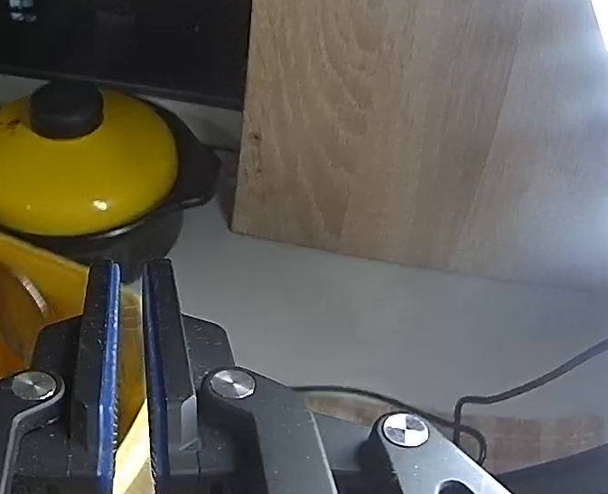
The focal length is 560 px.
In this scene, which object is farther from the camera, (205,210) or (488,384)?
(205,210)

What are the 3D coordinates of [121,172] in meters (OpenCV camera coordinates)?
(-0.110, -0.044, 0.320)

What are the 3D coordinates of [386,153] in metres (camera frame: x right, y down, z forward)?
(0.057, -0.060, 0.372)

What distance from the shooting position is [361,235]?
1.361ft

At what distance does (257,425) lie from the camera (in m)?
0.076

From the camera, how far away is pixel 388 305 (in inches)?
15.72

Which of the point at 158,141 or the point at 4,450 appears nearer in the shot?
the point at 4,450

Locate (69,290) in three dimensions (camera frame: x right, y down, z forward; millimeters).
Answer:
(-90, 19, 204)

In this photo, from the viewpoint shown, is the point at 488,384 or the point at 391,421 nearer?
the point at 391,421

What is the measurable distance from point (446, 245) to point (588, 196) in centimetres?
11.6

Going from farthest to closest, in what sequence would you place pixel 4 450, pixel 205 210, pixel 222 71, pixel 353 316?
pixel 222 71 → pixel 205 210 → pixel 353 316 → pixel 4 450

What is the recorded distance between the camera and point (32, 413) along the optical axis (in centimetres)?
7.2

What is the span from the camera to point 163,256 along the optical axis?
392 mm

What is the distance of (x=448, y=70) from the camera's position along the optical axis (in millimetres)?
332

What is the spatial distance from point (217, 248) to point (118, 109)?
127 millimetres

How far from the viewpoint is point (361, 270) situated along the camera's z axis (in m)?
0.420

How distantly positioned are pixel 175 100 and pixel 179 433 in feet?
1.521

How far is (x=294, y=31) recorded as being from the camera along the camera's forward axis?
0.326 m

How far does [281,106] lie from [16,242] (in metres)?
0.207

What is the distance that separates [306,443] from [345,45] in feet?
0.970

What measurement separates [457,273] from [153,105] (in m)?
0.269

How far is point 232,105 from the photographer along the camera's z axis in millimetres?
497

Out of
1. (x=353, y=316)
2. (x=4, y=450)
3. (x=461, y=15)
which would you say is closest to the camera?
(x=4, y=450)
